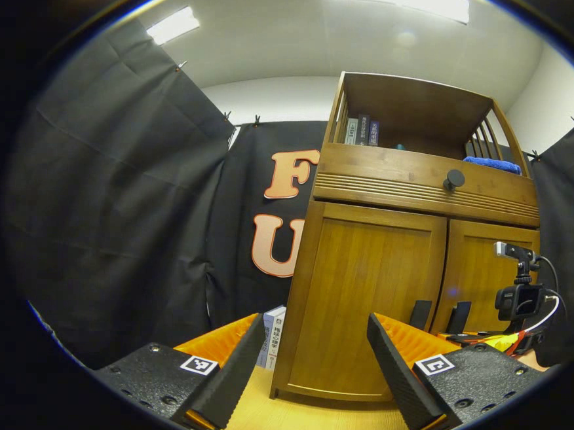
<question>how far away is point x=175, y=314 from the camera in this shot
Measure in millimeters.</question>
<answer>814 mm</answer>
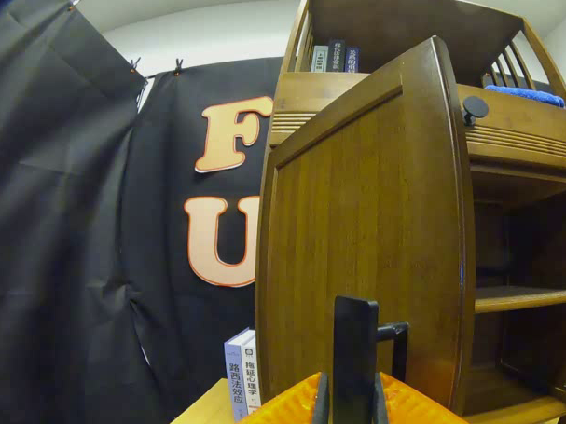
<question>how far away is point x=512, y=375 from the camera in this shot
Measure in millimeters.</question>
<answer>483 mm</answer>
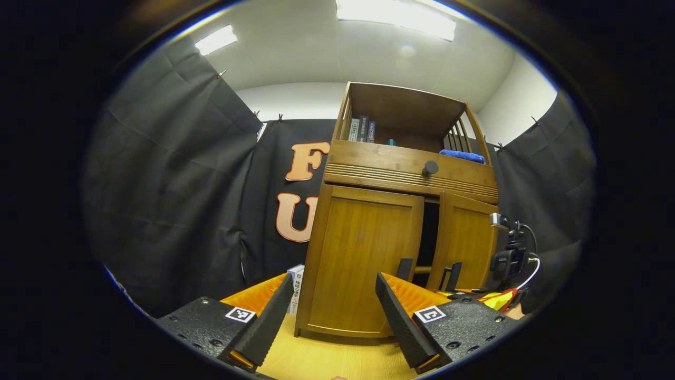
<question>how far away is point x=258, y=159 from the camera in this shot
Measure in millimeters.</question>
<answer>1084 mm</answer>
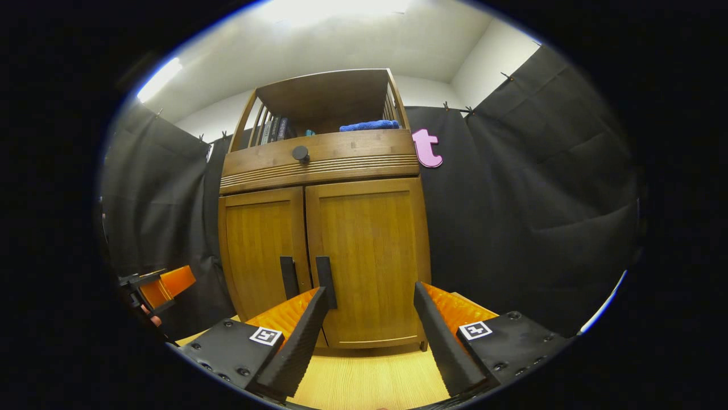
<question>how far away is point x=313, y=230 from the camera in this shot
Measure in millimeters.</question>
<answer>405 mm</answer>
